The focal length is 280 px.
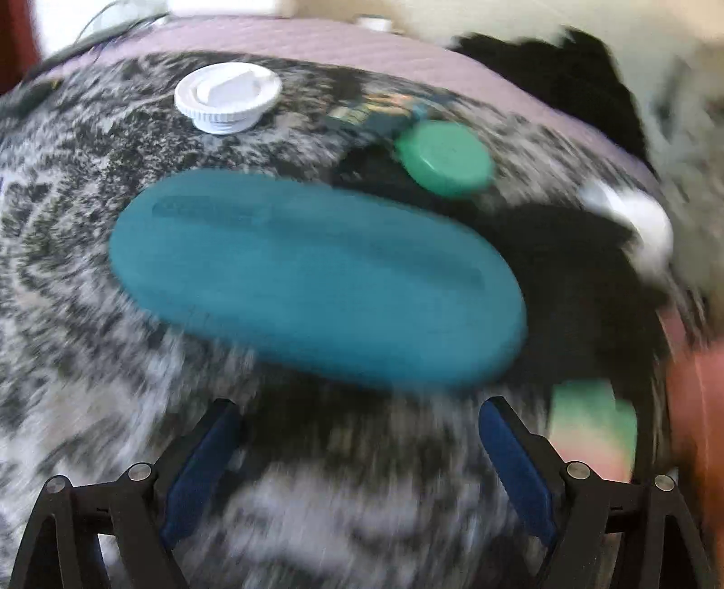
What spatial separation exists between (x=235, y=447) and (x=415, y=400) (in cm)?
7.7

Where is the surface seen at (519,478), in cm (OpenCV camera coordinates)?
(5.2, 5.4, 7.1)

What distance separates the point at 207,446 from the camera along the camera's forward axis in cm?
7.3

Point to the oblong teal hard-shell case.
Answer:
(317,281)

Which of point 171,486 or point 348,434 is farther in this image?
point 348,434

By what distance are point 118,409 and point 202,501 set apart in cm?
6.3

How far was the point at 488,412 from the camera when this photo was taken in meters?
0.098

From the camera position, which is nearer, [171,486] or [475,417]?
[171,486]

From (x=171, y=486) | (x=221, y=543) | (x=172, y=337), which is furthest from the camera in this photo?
(x=172, y=337)

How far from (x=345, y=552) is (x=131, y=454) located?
0.096 m

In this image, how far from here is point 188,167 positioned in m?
0.135

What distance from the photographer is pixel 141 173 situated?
0.130m

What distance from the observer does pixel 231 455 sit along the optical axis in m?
0.097

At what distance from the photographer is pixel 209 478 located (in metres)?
0.071

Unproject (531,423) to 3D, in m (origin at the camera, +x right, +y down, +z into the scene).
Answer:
(0.093, 0.061, 0.125)

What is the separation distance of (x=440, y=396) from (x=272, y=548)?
0.098 m

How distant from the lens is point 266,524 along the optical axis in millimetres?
88

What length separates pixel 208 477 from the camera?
71mm
